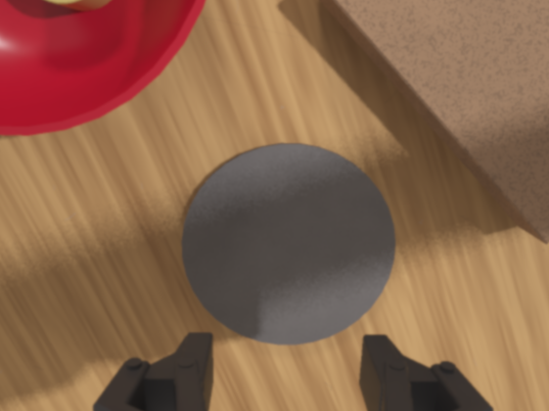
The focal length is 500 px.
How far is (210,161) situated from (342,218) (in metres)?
0.065

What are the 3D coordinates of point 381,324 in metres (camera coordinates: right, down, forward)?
(0.053, 0.059, 0.243)

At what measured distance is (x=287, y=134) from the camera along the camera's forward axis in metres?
0.218

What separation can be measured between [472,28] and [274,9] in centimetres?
7.7

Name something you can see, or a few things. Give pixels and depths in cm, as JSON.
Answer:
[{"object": "coaster", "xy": [288, 243], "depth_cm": 22.7}]

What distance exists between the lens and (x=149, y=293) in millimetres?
237

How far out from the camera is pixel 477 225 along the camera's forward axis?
23.0 cm

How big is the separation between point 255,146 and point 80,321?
12.2 cm

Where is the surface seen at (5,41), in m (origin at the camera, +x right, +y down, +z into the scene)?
(-0.106, -0.065, 0.197)

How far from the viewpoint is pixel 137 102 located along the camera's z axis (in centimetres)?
21.4

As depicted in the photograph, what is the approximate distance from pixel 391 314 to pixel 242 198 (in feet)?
0.306

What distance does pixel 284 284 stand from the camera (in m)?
0.233

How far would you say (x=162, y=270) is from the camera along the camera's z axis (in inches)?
9.22

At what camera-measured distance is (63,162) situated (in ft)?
0.721

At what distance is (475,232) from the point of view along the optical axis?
231 millimetres
